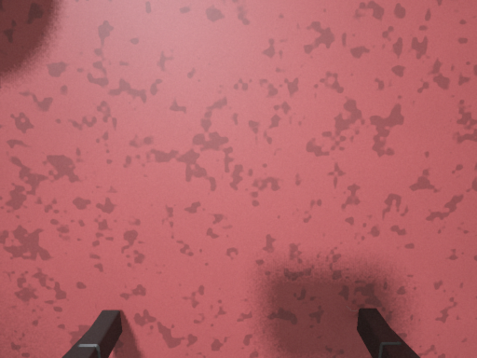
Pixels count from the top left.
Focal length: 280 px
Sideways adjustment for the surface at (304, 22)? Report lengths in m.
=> Compared with the fingertips, the surface at (304, 22) sits off to the side by 0.022 metres right.
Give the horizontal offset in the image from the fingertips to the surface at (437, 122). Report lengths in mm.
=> Lining my fingers up with the surface at (437, 122) takes a sideways move of 73 millimetres right.
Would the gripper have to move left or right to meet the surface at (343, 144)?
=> To reach the surface at (343, 144), the hand has to go right.
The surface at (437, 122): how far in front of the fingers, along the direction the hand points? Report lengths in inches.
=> Along the gripper's pointing direction, the surface at (437, 122) lies ahead of the fingertips by 0.3 inches.
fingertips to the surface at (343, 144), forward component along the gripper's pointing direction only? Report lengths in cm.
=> Along the tool axis, the surface at (343, 144) sits beyond the tool tip by 0.6 centimetres.
